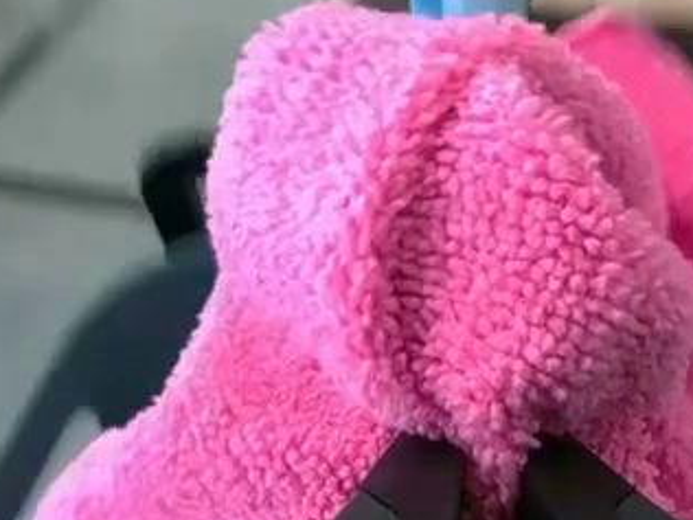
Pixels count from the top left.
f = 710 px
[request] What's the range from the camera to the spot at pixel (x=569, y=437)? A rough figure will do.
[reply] 0.09 m.
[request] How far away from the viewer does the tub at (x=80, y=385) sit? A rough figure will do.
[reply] 0.25 m.
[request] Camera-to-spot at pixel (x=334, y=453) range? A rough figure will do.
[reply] 0.09 m.
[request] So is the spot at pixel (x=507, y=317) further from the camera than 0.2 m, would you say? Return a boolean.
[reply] False
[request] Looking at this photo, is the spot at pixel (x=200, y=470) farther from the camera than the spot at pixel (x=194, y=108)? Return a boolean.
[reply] False
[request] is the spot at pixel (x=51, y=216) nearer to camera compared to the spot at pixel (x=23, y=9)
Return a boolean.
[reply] True
